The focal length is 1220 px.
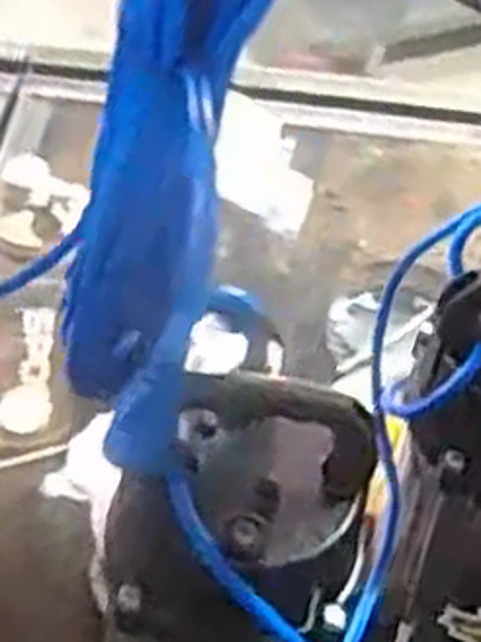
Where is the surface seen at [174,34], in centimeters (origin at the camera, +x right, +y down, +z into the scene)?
(-2.5, -11.0, 46.0)

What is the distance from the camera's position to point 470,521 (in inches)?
31.69

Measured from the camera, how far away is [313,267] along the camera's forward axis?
1.18 meters

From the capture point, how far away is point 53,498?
95.9cm

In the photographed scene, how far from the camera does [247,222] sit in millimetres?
1190

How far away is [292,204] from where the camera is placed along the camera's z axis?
3.924 ft

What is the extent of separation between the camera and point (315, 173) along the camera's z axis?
1.28 meters

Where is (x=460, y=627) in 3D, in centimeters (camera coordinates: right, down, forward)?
(13.3, 18.2, 76.5)

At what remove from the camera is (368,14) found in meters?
2.71

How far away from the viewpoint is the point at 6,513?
966mm

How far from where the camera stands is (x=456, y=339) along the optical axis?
2.175 feet
